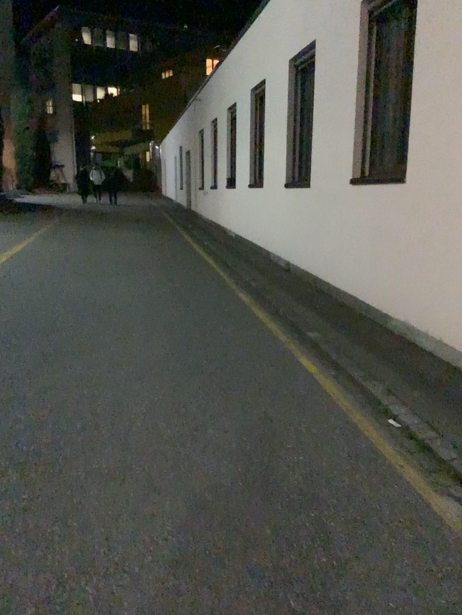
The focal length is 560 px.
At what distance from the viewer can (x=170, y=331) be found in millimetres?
5002

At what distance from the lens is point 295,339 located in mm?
4896

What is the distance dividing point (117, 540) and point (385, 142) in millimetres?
4100

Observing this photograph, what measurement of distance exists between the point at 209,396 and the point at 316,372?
0.92m

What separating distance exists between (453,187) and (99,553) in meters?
3.32

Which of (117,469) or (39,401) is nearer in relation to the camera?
(117,469)

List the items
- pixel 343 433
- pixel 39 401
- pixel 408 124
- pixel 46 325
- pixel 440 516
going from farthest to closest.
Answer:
pixel 46 325 → pixel 408 124 → pixel 39 401 → pixel 343 433 → pixel 440 516

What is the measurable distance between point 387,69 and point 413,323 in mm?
2270

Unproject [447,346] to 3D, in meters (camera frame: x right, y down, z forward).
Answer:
(1.62, 0.29, 4.16)

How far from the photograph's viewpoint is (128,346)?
4536 millimetres

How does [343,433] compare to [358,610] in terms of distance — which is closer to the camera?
[358,610]

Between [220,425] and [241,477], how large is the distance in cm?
58

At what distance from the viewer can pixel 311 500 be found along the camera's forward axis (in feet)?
8.15

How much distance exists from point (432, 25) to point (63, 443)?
3.90m

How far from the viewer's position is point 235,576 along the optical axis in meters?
2.00

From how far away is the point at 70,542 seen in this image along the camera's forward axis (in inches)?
84.5

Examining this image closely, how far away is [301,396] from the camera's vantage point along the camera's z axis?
368 cm

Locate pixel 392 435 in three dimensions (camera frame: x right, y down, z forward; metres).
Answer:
(0.92, 0.73, 3.16)

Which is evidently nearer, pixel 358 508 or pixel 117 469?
pixel 358 508

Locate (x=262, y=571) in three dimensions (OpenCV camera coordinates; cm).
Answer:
(11, 96, 203)

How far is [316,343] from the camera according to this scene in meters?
4.75

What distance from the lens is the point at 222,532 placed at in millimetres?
2242

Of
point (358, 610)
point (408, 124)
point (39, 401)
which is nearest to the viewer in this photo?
point (358, 610)
